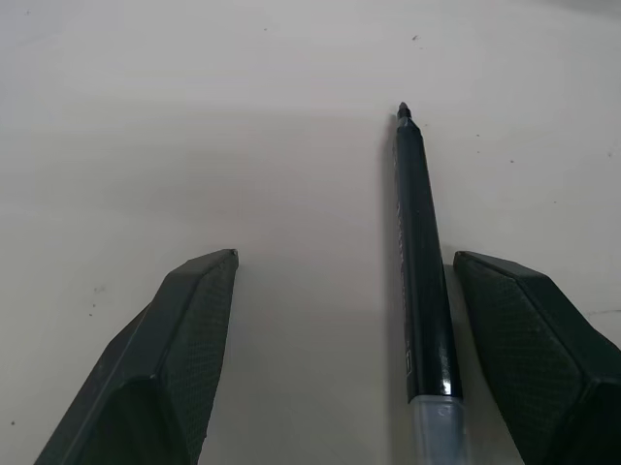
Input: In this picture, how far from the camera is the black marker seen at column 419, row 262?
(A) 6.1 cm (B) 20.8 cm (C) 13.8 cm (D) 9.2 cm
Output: (D) 9.2 cm
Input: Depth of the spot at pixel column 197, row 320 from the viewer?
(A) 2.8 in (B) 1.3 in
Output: (A) 2.8 in
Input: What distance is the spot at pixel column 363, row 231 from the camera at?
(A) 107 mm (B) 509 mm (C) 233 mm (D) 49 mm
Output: (A) 107 mm
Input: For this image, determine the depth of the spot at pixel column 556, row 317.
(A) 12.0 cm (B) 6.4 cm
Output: (B) 6.4 cm
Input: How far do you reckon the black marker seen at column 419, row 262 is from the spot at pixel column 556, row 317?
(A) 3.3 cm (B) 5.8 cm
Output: (A) 3.3 cm
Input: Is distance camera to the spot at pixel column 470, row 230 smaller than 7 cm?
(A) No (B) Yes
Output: (A) No
